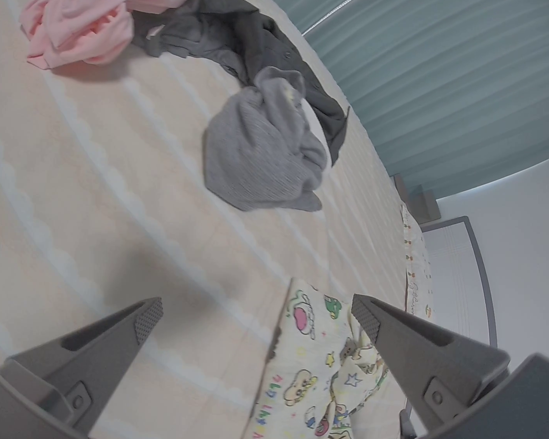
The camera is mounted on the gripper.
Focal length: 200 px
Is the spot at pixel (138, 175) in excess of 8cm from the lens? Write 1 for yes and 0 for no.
1

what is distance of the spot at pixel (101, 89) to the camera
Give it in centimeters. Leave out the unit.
13.6

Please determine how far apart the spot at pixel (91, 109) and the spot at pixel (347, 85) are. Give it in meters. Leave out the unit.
1.460

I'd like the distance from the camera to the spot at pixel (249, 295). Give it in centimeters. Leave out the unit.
22.5

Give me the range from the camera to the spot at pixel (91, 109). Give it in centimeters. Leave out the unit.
12.9

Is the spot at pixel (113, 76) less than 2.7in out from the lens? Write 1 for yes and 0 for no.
0

